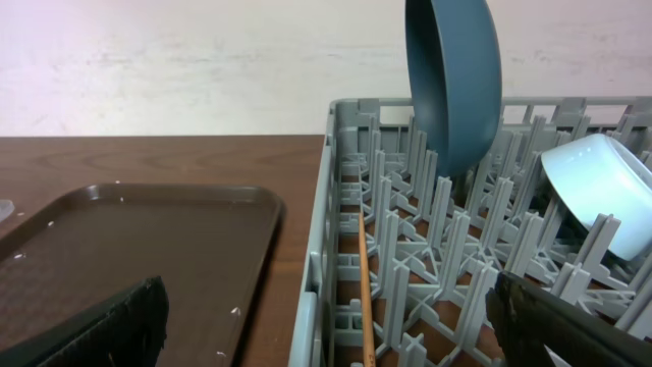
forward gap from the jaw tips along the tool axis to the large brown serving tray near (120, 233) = 250mm.
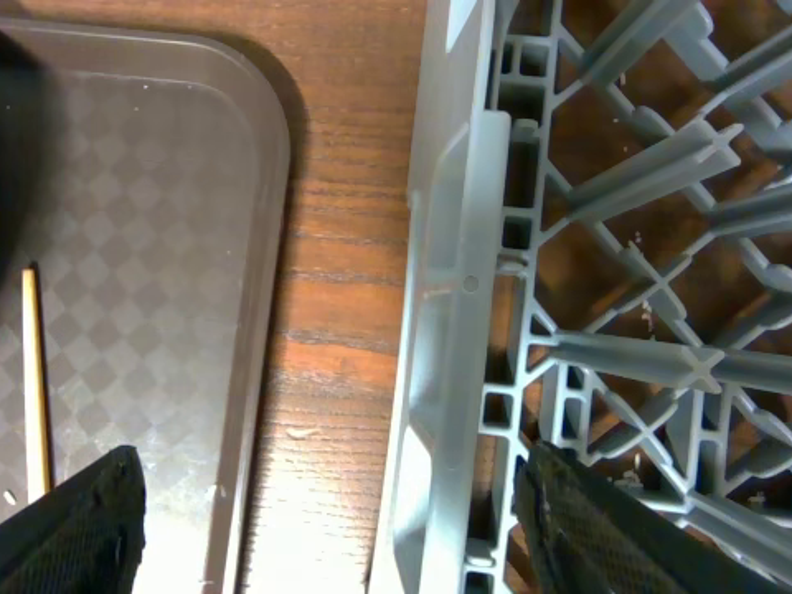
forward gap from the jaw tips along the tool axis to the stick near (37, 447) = 105mm.
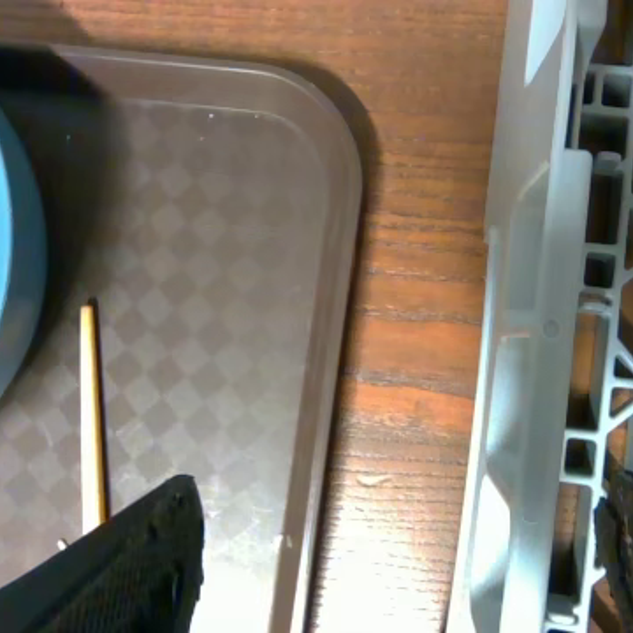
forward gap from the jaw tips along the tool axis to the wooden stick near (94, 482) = 106mm.
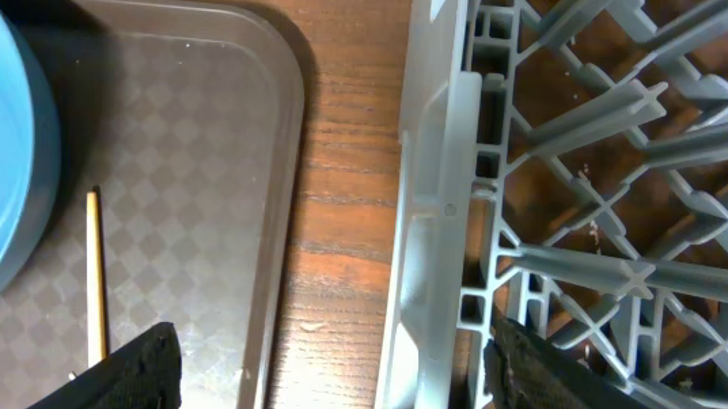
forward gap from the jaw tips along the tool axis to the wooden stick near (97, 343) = 102mm.
